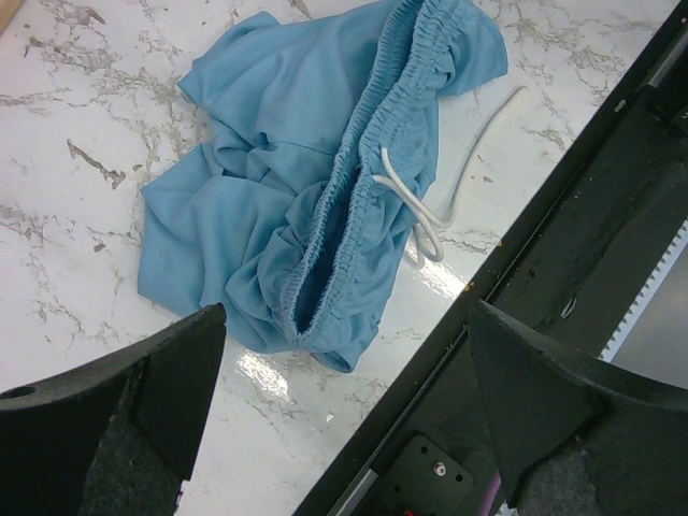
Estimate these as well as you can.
Distance between end-effector fingertips and the shorts seen at (312, 194)? Roughly is fine.
Answer: From the fingertips, the distance to the shorts seen at (312, 194) comes to 213 millimetres.
